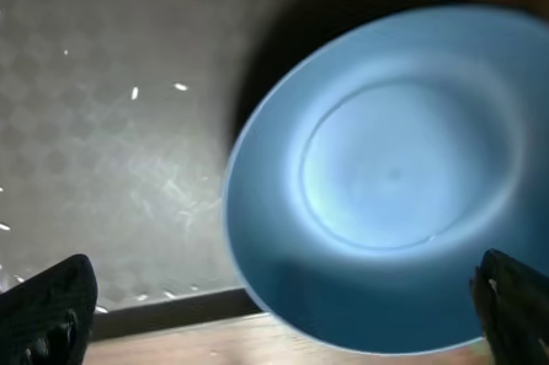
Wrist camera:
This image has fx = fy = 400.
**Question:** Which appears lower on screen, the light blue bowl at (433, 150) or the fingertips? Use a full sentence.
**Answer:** The fingertips are lower in the photo.

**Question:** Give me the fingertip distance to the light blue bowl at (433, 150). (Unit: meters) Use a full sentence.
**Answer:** The distance separating the light blue bowl at (433, 150) from the fingertips is 0.184 meters.

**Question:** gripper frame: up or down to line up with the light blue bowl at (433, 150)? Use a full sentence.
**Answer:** To aim directly at the light blue bowl at (433, 150), the end effector must shift, in its own frame, down.

